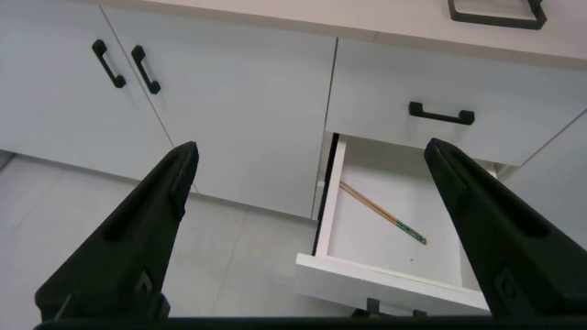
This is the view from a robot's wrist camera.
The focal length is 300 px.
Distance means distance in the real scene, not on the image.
How much distance lies between pixel (x=77, y=216) and pixel (x=475, y=108), point to point? Answer: 1307 mm
Guess how far pixel (x=503, y=52) is from the lens. Answer: 386 mm
Say the depth of pixel (x=292, y=48). Answer: 473 mm
Pick the farther one: pixel (x=77, y=216) or pixel (x=475, y=108). Answer: Pixel (x=77, y=216)
Quick one: pixel (x=38, y=161) or pixel (x=395, y=306), which is farther out from the camera? Answer: Pixel (x=38, y=161)
Let me know the depth of pixel (x=238, y=244). Answer: 1047 mm
